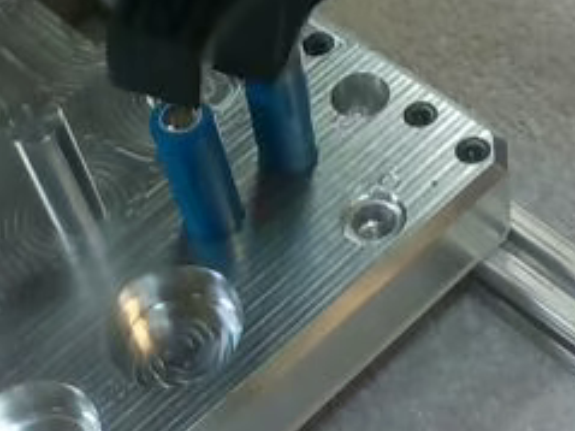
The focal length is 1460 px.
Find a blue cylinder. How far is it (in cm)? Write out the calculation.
Location: (186, 138)
Edge pixels: (167, 179), (226, 160)
Span in the image = sqrt((226 - 167)**2 + (179 - 160)**2) = 62 px
Physical span ~ 1.7 cm
Distance from the camera = focal length * physical span / span in the image = 1460 * 1.7 / 62 = 40.0 cm
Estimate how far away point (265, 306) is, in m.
0.408
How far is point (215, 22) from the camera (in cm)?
29.4
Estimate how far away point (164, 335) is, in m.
0.409
